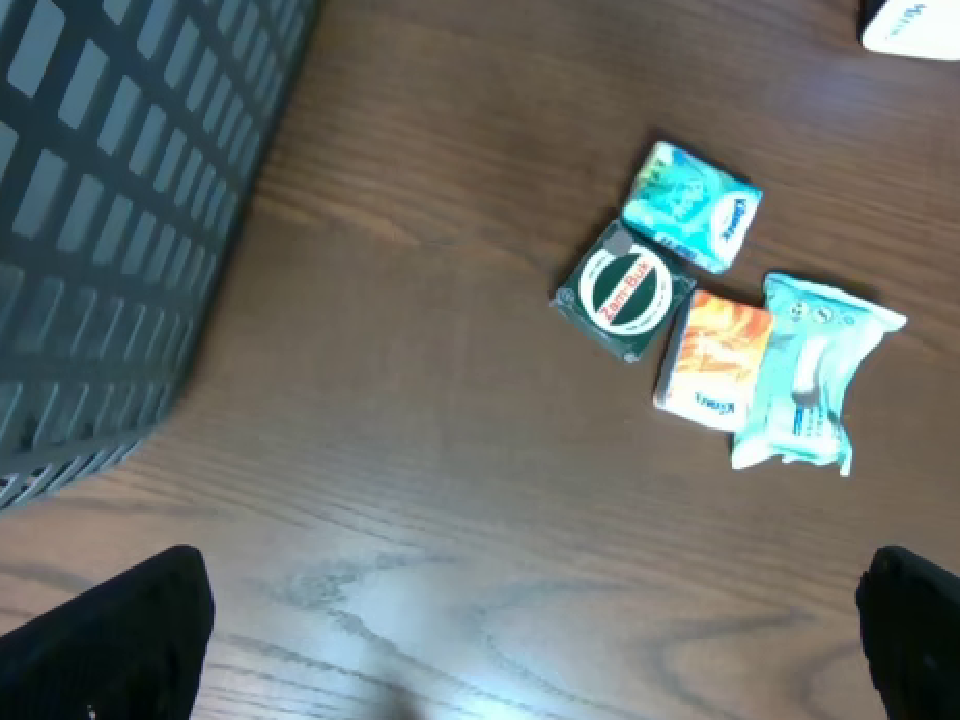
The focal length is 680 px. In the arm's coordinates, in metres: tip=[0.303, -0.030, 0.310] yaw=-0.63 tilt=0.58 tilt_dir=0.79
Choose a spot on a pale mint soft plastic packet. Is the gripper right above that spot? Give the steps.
Pale mint soft plastic packet: pixel (830, 326)
Where the gripper would land: (473, 461)
Offset right in the image ≈ 0.208 m
Offset up in the image ≈ 0.083 m
Image right, in the arm's axes = (cos(yaw), sin(yaw)) = (cos(-0.63), sin(-0.63)) = (0.808, -0.589)
Image up, in the arm's axes = (-sin(yaw), cos(yaw)) = (0.589, 0.808)
Move = offset right × image right + offset up × image up = 0.208 × (0.808, -0.589) + 0.083 × (0.589, 0.808) = (0.217, -0.055) m
New position = tip + move = (0.303, -0.030) + (0.217, -0.055) = (0.520, -0.085) m
Length of the move = √(0.217² + (-0.055)²) = 0.224 m
Lined up (within 0.02 m)? 0.224 ≥ 0.02, so no
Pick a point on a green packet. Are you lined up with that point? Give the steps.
Green packet: pixel (623, 293)
Where the gripper would land: (473, 461)
Offset right in the image ≈ 0.085 m
Offset up in the image ≈ 0.102 m
Image right, in the arm's axes = (cos(yaw), sin(yaw)) = (cos(-0.63), sin(-0.63)) = (0.808, -0.589)
Image up, in the arm's axes = (-sin(yaw), cos(yaw)) = (0.589, 0.808)
Move = offset right × image right + offset up × image up = 0.085 × (0.808, -0.589) + 0.102 × (0.589, 0.808) = (0.129, 0.032) m
New position = tip + move = (0.303, -0.030) + (0.129, 0.032) = (0.432, 0.002) m
Length of the move = √(0.129² + 0.032²) = 0.133 m
Lined up (within 0.02 m)? 0.133 ≥ 0.02, so no
